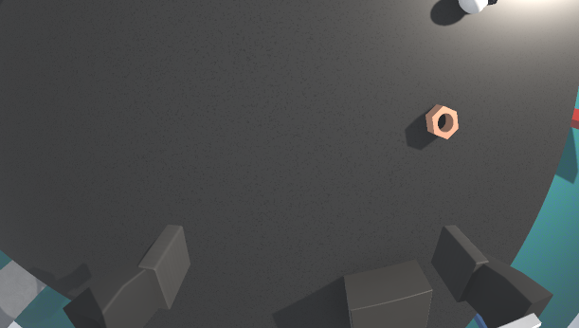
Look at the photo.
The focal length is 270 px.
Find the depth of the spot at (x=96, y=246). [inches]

10.8

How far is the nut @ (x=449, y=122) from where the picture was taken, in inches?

8.1

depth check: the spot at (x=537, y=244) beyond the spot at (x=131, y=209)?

Yes.

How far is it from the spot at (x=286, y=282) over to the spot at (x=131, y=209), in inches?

7.4

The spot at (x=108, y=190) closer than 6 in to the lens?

No.

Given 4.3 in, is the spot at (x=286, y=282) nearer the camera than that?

No.

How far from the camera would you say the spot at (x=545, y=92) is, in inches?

7.5

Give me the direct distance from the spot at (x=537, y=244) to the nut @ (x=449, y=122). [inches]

84.5

